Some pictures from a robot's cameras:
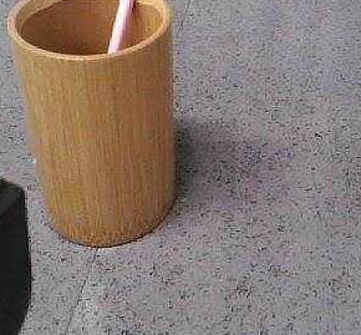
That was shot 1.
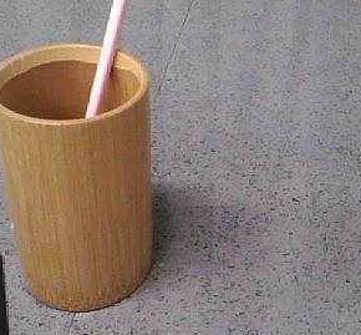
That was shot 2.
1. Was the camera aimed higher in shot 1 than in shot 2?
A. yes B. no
B
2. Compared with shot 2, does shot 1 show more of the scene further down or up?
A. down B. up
A
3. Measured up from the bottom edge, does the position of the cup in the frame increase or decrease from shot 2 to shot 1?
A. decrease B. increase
B
